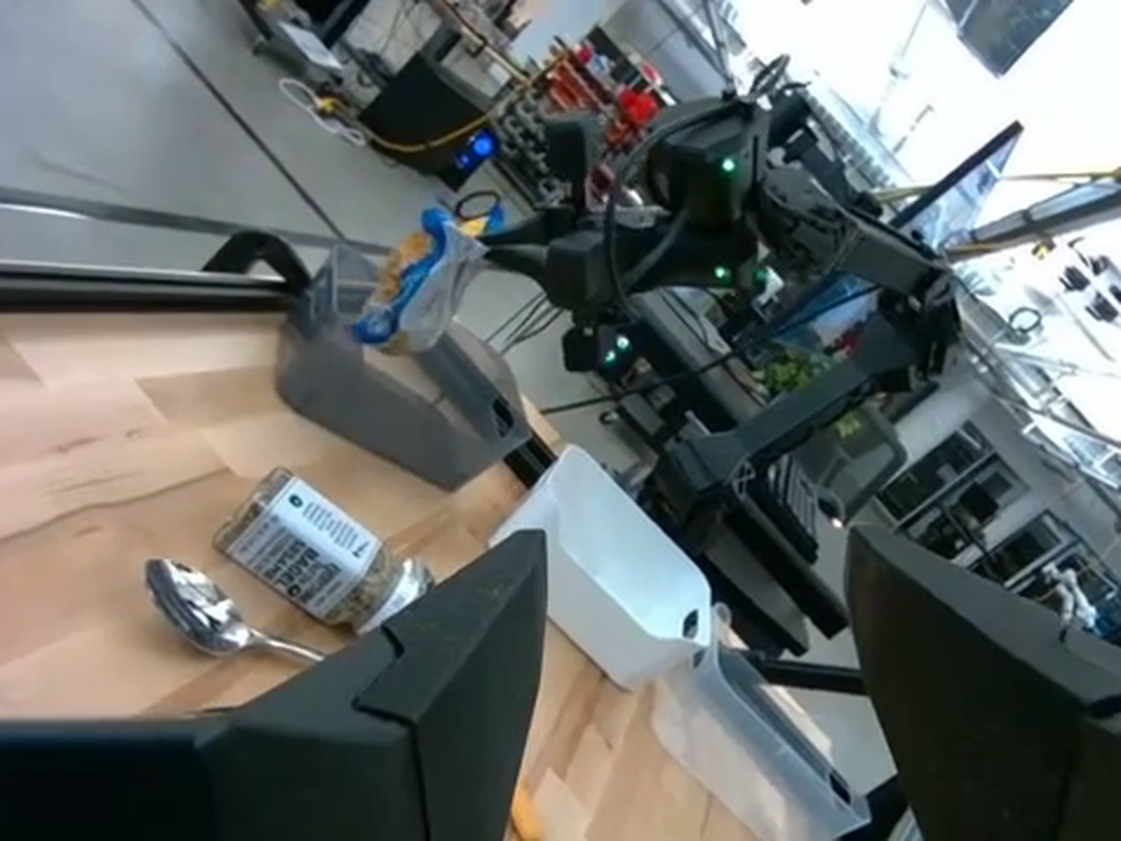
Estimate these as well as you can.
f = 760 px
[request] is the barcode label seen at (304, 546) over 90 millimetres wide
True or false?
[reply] false
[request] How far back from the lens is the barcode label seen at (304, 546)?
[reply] 41.4 centimetres
